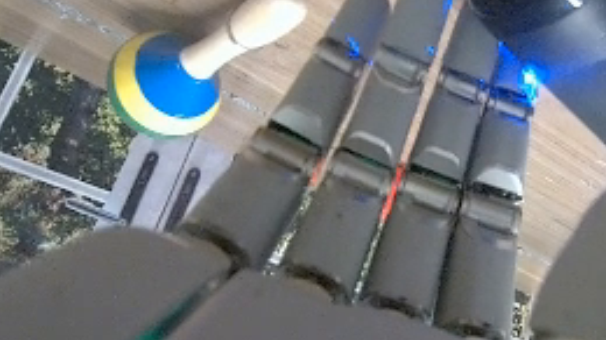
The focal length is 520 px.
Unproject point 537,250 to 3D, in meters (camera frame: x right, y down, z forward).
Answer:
(0.166, 0.054, 0.344)

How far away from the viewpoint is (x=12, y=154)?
0.64 m

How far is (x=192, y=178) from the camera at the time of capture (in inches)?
26.88

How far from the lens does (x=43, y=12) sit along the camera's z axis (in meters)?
0.39

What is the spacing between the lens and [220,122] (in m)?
0.44

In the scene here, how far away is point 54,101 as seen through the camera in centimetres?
65.5

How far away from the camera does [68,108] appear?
0.66 m

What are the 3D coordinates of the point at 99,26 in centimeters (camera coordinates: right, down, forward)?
(-11.1, -7.7, 35.5)

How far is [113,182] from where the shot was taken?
2.173ft

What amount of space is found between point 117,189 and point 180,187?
6.2 cm

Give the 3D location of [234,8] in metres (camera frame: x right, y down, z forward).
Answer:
(-0.025, -0.062, 0.238)

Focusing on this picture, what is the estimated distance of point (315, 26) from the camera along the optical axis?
0.702ft

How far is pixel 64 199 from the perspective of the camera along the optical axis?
0.65 m
